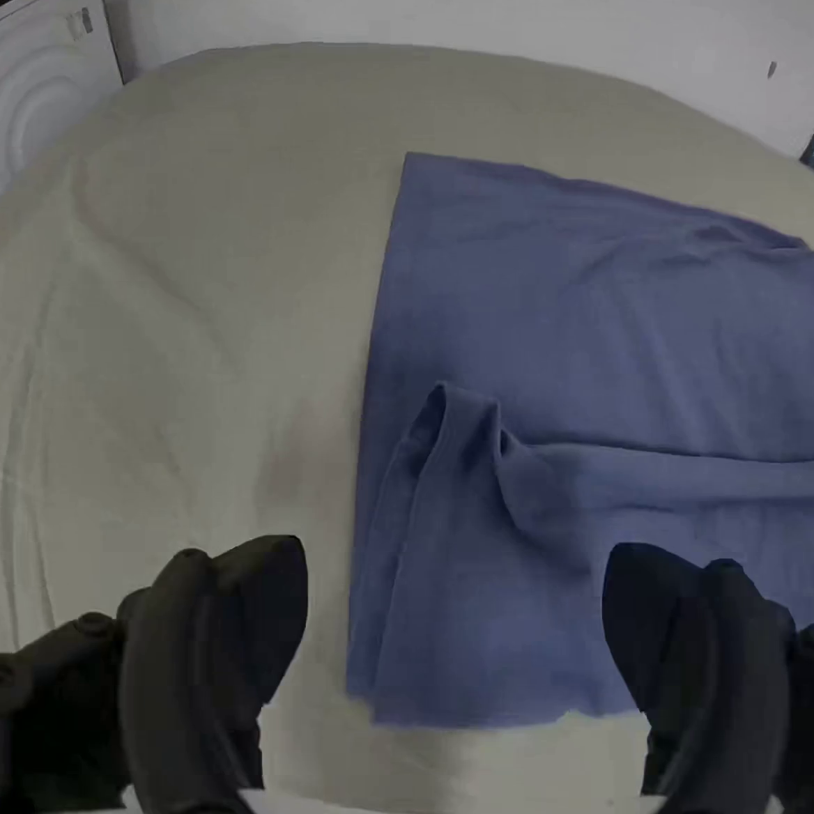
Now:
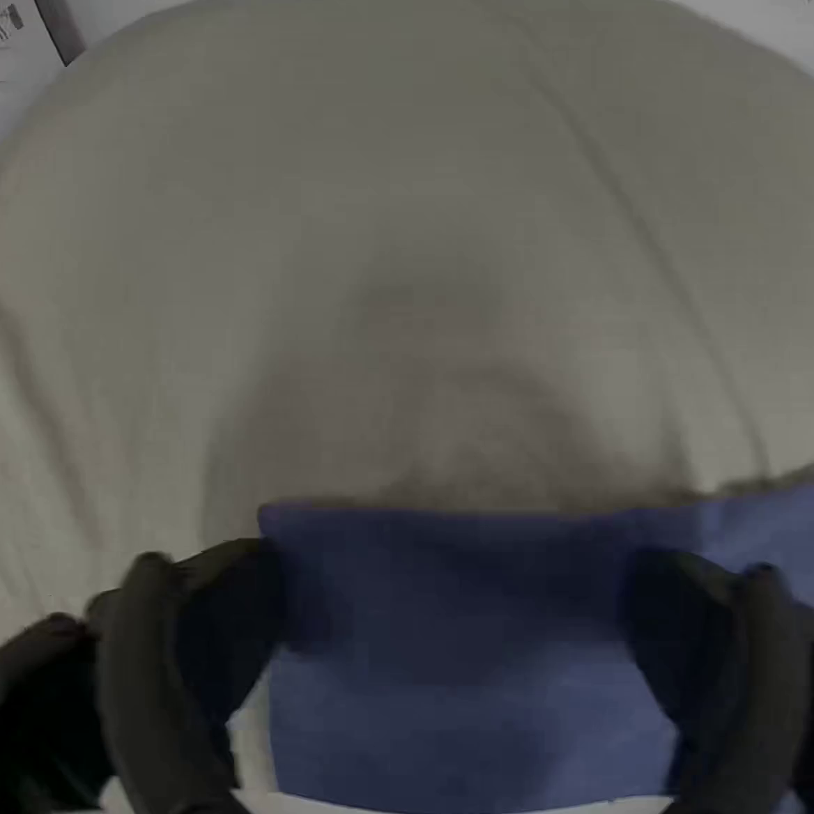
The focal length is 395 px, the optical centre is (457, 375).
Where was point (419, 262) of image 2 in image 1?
[465, 253]
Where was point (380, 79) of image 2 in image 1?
[431, 150]
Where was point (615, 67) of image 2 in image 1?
[585, 152]
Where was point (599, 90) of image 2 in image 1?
[572, 168]
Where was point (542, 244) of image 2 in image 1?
[530, 251]
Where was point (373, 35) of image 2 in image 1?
[420, 115]
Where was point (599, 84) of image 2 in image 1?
[573, 164]
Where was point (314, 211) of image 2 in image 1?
[403, 222]
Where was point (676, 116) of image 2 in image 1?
[623, 186]
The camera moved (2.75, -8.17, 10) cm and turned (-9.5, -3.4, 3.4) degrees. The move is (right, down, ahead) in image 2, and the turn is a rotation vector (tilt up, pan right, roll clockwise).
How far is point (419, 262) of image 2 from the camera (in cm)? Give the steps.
Match in image 1: (465, 253)
Lens distortion: small
Corrected for the turn = (465, 253) rotated by (9.5, 3.4, -3.4) degrees = (480, 175)
Disparity in y = 175 - 262 = -87 px
Pixels from centre = 175 - 375 = -200 px
Depth = (focal length * move down - pixels from centre * move ahead) / disparity = (395 * (-8.17) - (-200) * 10) / (-87) = (-3227.15 - (-2000)) / (-87) = -1227.15 / (-87) = 14.1 cm
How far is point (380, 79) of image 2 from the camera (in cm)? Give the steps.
Match in image 1: (431, 150)
Lens distortion: too large to triangulate
Estimated depth ~ 19.5 cm
